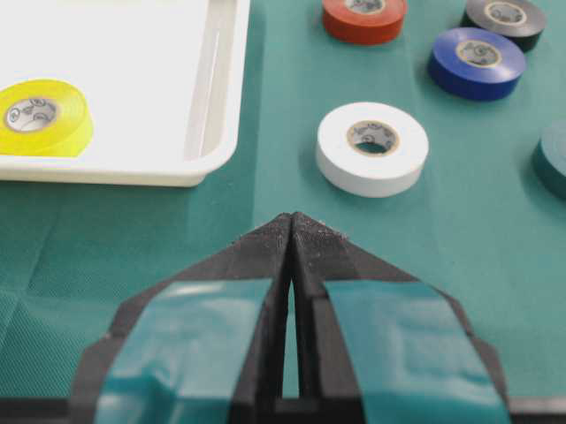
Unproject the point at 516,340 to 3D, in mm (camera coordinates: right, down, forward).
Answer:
(125, 68, 288)

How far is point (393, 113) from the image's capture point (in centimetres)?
37.1

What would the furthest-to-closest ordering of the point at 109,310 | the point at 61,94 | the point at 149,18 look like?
the point at 149,18 → the point at 61,94 → the point at 109,310

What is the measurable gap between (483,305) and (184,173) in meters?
0.177

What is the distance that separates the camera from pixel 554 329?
11.56 inches

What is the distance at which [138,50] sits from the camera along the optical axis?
430 millimetres

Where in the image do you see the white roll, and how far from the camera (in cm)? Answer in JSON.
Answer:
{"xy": [371, 147], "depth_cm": 37.0}

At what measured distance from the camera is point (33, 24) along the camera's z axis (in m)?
0.446

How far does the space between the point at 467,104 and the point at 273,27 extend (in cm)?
16.6

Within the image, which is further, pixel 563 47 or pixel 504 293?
pixel 563 47

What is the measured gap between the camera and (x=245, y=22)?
392 mm

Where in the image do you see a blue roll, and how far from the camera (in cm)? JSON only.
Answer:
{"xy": [477, 60], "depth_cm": 42.0}

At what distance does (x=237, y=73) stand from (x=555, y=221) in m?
0.217

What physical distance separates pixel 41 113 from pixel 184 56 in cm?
12.0

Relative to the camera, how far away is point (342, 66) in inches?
16.96

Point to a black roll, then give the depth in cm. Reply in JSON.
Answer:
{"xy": [506, 18], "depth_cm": 46.5}

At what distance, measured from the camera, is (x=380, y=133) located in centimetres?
36.6

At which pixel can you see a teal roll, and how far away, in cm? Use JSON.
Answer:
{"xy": [553, 159], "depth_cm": 35.4}

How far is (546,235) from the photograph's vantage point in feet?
1.098

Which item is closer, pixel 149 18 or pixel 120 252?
pixel 120 252

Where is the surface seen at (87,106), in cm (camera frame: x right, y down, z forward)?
(-11.9, -6.5, 36.0)
